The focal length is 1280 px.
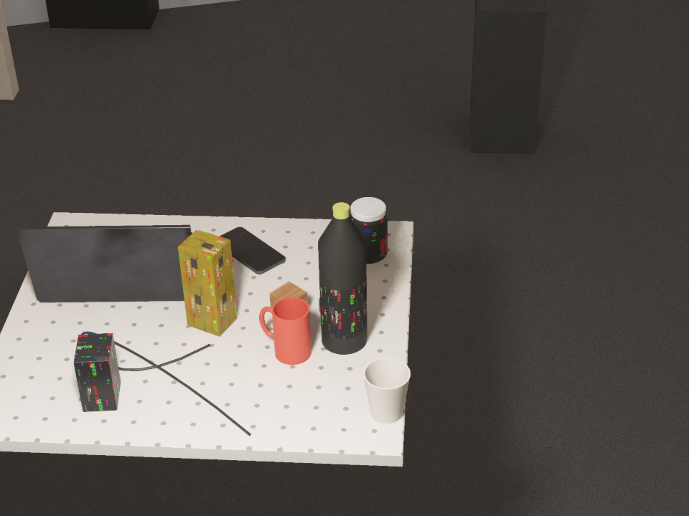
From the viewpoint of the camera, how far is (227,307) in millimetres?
2477

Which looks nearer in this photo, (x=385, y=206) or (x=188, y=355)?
(x=188, y=355)

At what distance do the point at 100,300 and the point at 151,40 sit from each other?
296.7 centimetres

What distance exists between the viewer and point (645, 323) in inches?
150.77

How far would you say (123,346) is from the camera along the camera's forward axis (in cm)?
245.9

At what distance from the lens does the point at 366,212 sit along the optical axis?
2.599 meters

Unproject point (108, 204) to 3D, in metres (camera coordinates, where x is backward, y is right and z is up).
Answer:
(-4.385, -0.809, 0.183)

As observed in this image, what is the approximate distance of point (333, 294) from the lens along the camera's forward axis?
2352 millimetres

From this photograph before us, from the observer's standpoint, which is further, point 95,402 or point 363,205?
point 363,205

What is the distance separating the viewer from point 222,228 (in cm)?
277.2

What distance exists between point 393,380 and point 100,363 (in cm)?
52.0

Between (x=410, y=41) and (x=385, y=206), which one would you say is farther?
(x=410, y=41)

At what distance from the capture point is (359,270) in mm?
2330

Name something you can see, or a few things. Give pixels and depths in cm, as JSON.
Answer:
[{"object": "laptop", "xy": [105, 262], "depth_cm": 249.1}, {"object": "box", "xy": [208, 282], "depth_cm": 241.1}]

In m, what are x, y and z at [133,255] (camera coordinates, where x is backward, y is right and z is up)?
(-2.476, -0.408, 0.005)

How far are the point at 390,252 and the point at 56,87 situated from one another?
2.738 meters

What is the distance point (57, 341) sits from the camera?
2483mm

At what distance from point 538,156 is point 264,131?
101.1 centimetres
